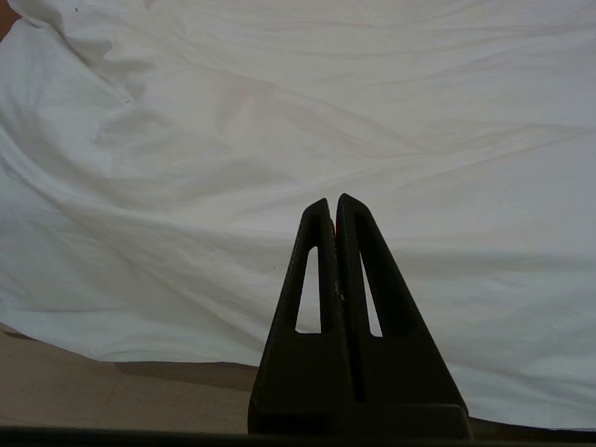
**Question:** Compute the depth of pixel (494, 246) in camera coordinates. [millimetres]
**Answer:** about 304 mm

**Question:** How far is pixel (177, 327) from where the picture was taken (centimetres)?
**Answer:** about 51.2 cm

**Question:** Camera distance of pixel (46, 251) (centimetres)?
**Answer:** about 50.7 cm

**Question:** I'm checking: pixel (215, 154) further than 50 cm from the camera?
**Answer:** no

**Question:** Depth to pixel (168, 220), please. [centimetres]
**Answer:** about 36.1 cm

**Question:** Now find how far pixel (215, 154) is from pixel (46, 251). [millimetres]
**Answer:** about 295 mm

